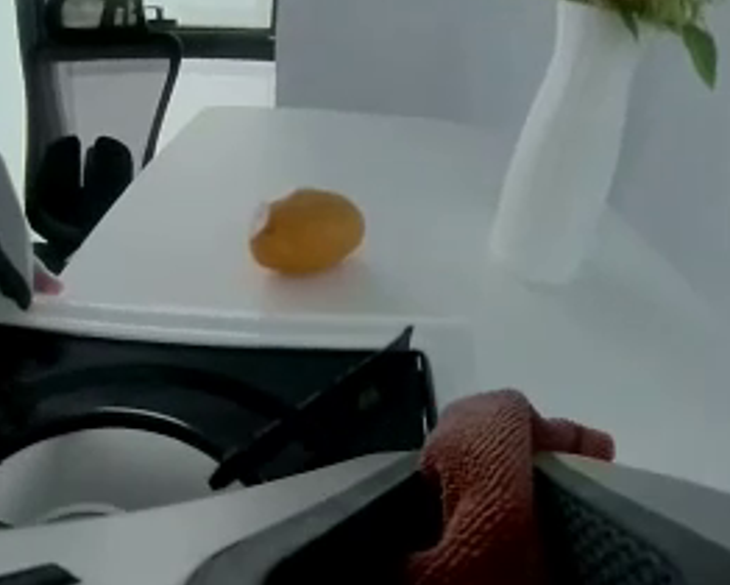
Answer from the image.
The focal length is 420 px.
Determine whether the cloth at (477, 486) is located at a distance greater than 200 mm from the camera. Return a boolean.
false
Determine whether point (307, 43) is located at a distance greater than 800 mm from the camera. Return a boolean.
true
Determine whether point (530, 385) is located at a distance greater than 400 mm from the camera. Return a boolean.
false
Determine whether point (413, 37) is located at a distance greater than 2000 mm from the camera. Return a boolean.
false
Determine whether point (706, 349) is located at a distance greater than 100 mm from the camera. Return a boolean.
true
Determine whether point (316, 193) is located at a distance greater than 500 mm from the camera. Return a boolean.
false
